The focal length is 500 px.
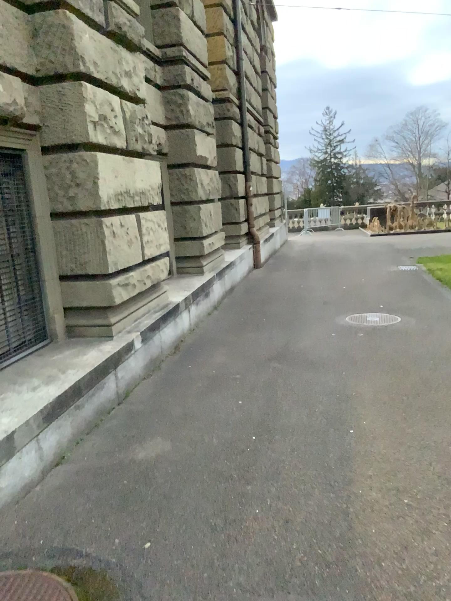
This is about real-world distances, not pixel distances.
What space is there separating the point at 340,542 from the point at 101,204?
3091 mm

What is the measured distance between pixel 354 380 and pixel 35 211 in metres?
2.94

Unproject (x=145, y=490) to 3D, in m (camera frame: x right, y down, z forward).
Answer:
(-0.42, 1.05, 2.66)

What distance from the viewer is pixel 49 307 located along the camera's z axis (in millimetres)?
4074

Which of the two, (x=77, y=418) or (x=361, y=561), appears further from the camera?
(x=77, y=418)

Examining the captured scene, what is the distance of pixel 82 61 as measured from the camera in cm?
387

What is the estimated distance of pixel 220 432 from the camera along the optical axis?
10.9 feet

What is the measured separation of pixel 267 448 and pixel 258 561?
0.99 metres

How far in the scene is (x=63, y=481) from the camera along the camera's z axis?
9.11 feet

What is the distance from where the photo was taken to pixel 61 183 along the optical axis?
400 centimetres

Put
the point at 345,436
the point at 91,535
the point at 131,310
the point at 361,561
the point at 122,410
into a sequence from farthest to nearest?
1. the point at 131,310
2. the point at 122,410
3. the point at 345,436
4. the point at 91,535
5. the point at 361,561

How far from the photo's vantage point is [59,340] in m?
4.12

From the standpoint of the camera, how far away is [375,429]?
3270 mm

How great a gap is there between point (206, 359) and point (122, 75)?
2.74 m

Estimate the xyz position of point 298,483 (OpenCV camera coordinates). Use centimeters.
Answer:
(40, 102, 269)

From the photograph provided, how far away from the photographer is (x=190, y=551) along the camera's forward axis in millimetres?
2182

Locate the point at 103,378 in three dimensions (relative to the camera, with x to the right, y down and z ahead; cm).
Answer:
(-89, 62, 368)

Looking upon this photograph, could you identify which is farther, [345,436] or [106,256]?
[106,256]

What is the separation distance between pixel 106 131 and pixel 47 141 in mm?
526

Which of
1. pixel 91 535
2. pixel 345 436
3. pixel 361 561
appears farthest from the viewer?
pixel 345 436

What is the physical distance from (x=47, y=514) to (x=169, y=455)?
0.78 m

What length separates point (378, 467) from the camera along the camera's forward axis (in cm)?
281
